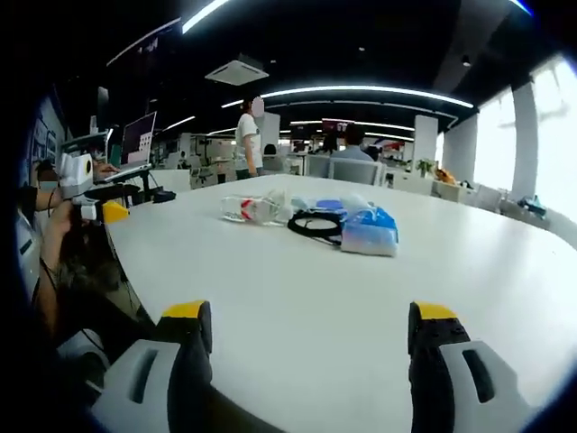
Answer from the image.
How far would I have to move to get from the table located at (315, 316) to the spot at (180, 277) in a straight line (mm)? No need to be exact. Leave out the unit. 187
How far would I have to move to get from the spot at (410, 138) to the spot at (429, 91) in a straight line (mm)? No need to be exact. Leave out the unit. 2247
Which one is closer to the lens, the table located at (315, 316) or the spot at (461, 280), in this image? table located at (315, 316)
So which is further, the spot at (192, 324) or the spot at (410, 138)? spot at (410, 138)
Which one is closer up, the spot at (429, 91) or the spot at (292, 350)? spot at (292, 350)
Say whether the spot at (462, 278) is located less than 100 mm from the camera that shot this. No
